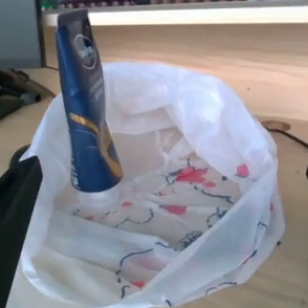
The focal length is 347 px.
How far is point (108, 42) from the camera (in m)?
0.633
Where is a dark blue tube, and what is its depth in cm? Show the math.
Pixel: (88, 111)
Edge pixels: (65, 13), (99, 192)
Size in the image = √((99 - 65)² + (192 - 13)²) = 182 px
Actual size ≈ 17.3 cm
Distance from the camera = focal length · actual size / size in the image = 347 · 17.3 / 182 = 33.0 cm
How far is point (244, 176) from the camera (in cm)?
38.6
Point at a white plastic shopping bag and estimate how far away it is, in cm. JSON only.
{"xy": [226, 218], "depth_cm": 29.9}
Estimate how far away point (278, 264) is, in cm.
29.9
